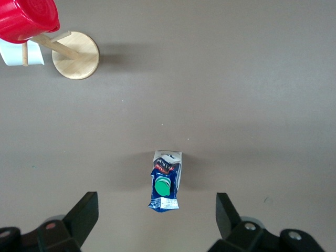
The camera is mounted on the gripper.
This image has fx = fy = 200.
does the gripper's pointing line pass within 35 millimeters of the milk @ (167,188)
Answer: No
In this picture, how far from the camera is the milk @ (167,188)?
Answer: 391 millimeters
